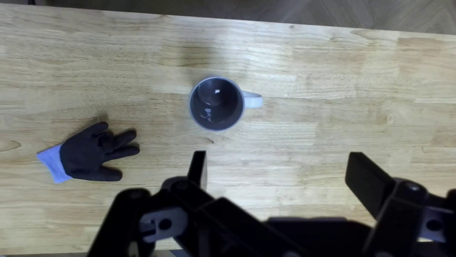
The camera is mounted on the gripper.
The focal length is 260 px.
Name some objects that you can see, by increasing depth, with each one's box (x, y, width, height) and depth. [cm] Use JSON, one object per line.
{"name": "black glove", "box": [60, 122, 80, 59], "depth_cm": 50.6}
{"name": "gray mug", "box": [189, 77, 74, 54], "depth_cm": 50.6}

